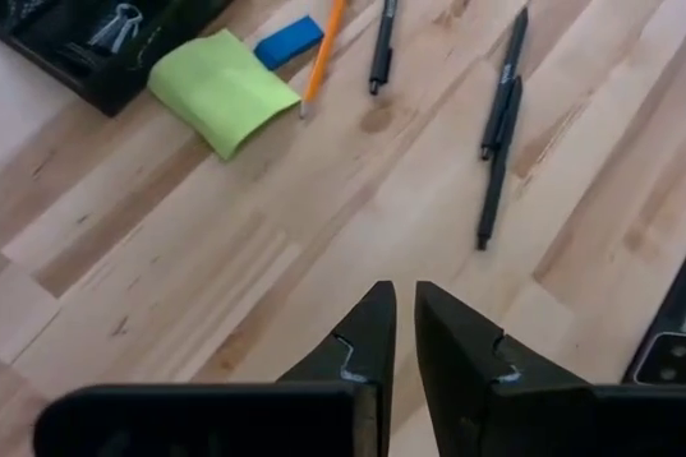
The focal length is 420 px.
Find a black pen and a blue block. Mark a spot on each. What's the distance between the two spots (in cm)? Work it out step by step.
Black pen: at (381, 61), depth: about 30.4 cm
Blue block: at (299, 36), depth: about 29.7 cm
Difference across the image: about 6.1 cm
Depth difference = 30.4 - 29.7 = 0.7 cm
Total distance = sqrt(difference across the image^2 + depth difference^2) = sqrt(6.1^2 + 0.7^2) = 6.1 cm
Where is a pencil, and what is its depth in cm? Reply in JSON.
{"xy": [325, 52], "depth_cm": 29.7}
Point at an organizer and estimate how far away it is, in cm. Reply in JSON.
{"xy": [46, 27], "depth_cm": 25.5}
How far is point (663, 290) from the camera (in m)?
0.307
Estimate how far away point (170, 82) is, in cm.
26.4
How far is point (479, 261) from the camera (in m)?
0.286
